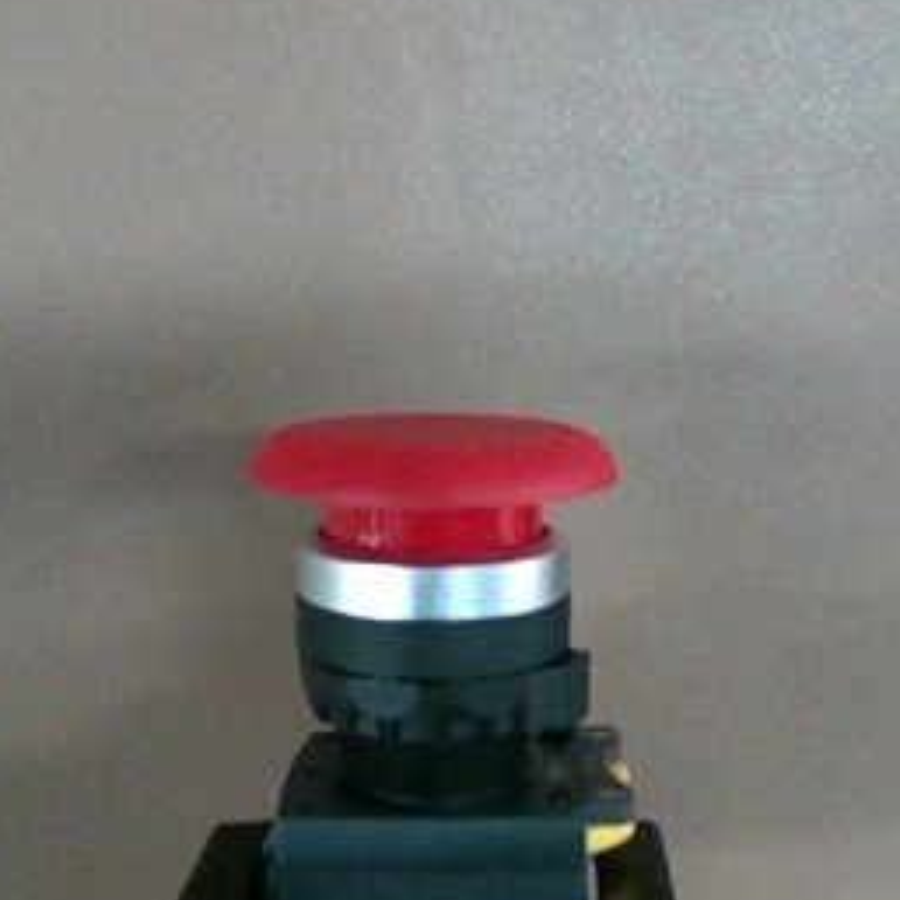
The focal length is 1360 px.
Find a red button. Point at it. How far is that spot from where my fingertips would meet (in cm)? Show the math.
Where the fingertips would meet: pixel (433, 894), depth ~ 16.4 cm
Red button: pixel (411, 485), depth ~ 13.7 cm
Forward = object depth - fingertip depth = 13.7 - 16.4 = -2.7 cm
Right of the fingertips ~ 0.0 cm
Down from the fingertips ~ -5.1 cm
Straight-line distance = sqrt(forward**2 + right**2 + down**2) = sqrt((-2.7)**2 + 0.0**2 + (-5.1)**2) = 5.8 cm
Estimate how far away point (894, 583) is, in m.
0.211
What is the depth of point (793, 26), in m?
0.201
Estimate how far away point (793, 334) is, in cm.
20.6
